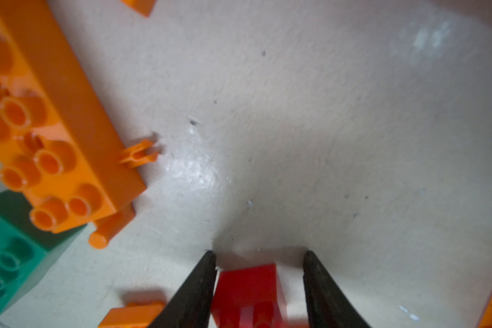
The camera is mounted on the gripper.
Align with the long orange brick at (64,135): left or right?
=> Left.
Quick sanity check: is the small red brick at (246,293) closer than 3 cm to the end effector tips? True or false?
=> True.
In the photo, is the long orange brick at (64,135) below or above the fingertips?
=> Above.
